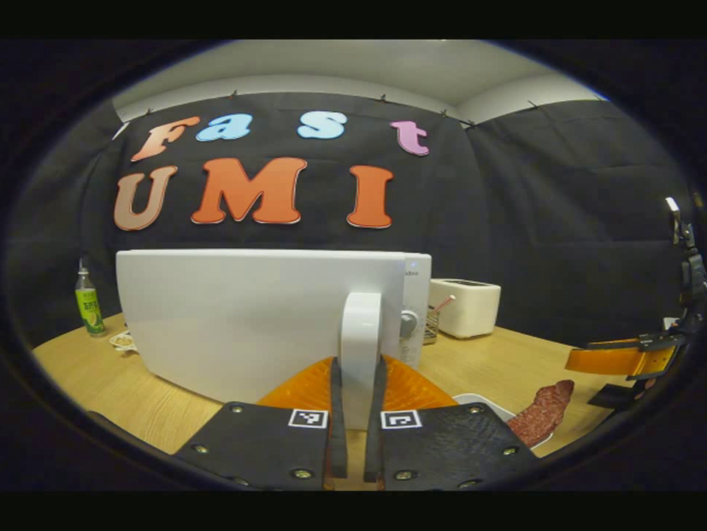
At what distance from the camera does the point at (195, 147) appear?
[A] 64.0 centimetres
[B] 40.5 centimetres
A

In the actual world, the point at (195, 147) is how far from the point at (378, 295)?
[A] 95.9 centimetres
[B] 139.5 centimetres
A

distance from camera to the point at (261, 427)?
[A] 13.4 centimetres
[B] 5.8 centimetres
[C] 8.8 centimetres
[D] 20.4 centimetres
B

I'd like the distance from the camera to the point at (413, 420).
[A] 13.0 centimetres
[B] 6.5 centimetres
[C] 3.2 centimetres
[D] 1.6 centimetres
B

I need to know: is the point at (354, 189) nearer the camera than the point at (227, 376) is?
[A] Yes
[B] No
B

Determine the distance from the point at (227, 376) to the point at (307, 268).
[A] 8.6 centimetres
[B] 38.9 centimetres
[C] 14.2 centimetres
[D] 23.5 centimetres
C

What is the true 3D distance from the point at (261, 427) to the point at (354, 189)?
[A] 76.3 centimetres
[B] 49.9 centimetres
A

